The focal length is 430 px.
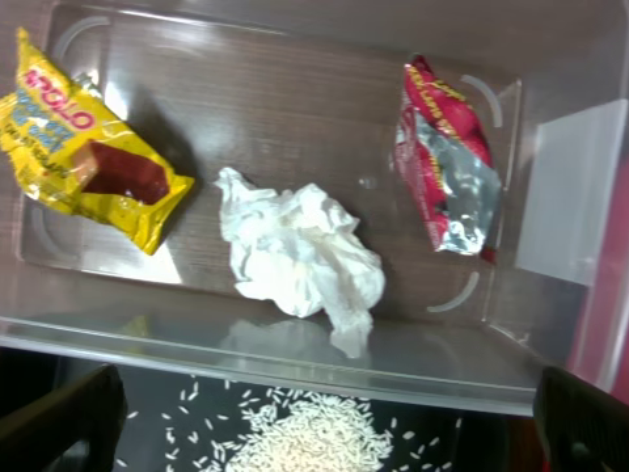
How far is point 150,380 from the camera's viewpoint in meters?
0.264

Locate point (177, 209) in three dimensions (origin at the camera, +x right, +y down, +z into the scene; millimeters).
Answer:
(-83, -16, 263)

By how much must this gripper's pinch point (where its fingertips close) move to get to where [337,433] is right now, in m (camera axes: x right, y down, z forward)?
(0.011, 0.088, 0.166)

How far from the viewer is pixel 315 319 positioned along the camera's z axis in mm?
231

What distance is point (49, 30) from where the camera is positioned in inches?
10.35

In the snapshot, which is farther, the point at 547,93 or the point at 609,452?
the point at 547,93

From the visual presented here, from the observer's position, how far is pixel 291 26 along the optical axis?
0.259m

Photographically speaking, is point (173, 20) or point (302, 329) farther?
point (173, 20)

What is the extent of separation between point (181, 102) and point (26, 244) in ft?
0.420

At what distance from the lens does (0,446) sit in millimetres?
63

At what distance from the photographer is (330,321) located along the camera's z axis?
227 millimetres

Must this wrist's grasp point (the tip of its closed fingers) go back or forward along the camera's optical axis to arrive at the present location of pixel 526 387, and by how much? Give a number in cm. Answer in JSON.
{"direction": "forward", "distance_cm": 7.9}

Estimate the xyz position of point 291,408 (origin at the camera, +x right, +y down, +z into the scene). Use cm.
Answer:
(-1.4, 10.6, 26.2)

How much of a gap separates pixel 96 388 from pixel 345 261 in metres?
0.155

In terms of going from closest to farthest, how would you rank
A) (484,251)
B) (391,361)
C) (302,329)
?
(391,361) → (302,329) → (484,251)

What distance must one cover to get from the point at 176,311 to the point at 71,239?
3.51 inches

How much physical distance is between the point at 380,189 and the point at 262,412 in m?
0.155

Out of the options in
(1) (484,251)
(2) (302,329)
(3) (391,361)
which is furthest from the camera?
(1) (484,251)

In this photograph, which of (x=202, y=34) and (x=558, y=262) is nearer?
(x=558, y=262)

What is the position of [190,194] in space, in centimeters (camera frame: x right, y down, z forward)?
(-7.5, -2.5, 26.3)

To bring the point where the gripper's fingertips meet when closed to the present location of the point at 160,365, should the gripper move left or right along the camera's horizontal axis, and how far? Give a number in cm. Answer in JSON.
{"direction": "left", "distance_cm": 6.2}

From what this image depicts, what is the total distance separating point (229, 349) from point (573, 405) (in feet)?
0.430

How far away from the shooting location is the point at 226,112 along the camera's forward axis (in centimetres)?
26.1

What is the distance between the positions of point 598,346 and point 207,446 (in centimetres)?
22.2

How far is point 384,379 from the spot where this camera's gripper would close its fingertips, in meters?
0.085

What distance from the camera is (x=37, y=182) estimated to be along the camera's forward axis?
0.686 ft

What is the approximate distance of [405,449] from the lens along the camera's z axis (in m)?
0.261
